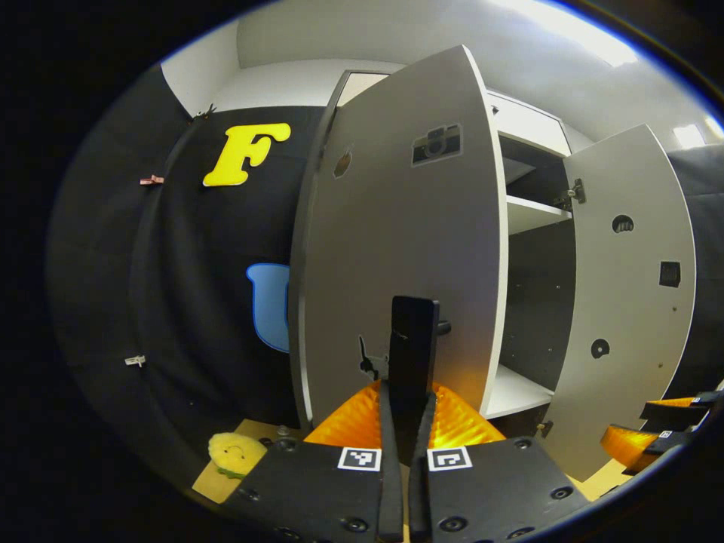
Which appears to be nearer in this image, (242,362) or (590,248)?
(590,248)

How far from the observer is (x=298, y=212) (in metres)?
0.31

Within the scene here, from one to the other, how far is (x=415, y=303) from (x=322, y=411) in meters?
0.26

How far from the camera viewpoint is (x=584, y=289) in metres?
0.30

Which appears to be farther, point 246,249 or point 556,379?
point 246,249

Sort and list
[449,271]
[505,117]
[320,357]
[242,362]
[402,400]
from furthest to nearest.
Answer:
[242,362], [505,117], [320,357], [449,271], [402,400]

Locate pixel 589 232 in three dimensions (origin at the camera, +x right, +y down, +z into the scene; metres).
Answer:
(0.409, -0.086, 0.289)

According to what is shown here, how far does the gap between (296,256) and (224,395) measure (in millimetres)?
783

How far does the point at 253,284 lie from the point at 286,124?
658 mm

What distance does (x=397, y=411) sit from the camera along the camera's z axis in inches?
4.38

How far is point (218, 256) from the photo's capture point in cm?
67.9

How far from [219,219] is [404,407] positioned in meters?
0.80

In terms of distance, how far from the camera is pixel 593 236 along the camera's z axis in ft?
0.92

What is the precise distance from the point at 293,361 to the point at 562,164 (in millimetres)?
668

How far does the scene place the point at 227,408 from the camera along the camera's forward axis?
2.220 ft

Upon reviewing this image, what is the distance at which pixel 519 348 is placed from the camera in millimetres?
509

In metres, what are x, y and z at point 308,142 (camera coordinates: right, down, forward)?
(-0.210, -0.509, 0.728)

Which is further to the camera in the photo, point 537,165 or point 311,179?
point 537,165

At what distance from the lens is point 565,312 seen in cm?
35.7

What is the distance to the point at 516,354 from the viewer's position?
1.699 feet

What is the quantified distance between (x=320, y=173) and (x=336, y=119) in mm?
118

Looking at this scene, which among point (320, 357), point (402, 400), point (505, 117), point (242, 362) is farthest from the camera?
point (242, 362)

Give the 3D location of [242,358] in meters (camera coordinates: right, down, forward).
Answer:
(-0.411, 0.320, 0.690)
